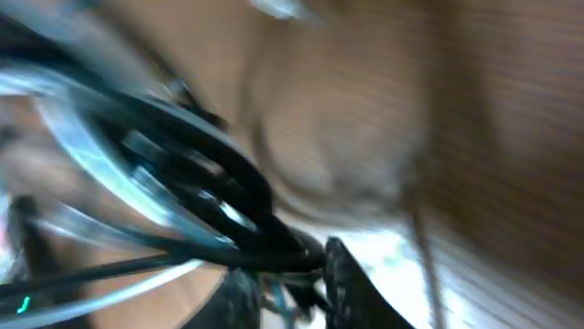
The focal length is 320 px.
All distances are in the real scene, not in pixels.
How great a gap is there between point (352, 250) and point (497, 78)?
3.29 inches

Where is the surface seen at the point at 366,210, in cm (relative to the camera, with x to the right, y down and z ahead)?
(3.1, 1.9, 13.2)

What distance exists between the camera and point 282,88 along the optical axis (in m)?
0.161

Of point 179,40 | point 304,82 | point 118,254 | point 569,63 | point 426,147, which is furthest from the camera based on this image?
point 118,254

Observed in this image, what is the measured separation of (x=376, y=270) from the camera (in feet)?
0.424

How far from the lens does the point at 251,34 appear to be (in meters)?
0.176

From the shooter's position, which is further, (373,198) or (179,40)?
(179,40)

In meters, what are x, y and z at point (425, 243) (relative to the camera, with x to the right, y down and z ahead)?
(0.049, 0.029, 0.118)

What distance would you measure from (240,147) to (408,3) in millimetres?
108

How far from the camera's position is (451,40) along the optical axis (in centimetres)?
11.3

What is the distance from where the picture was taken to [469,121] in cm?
10.9

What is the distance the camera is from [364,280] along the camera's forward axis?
7.2 cm

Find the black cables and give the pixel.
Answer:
[207,166]

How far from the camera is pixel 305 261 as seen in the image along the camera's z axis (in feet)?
0.354

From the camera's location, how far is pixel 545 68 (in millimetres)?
97

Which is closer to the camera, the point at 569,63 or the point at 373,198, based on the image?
the point at 569,63

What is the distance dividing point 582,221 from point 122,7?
13.28 inches

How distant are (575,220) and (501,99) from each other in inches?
1.62
